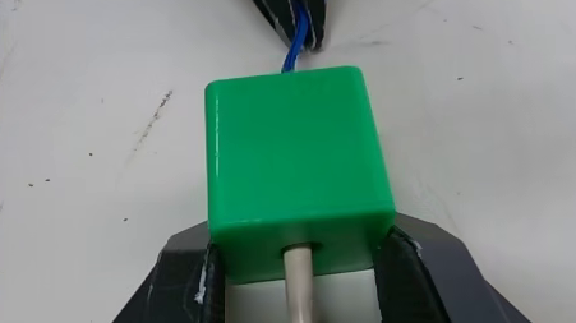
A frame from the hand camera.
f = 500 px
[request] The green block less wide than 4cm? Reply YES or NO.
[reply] YES
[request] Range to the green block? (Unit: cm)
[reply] 8.2
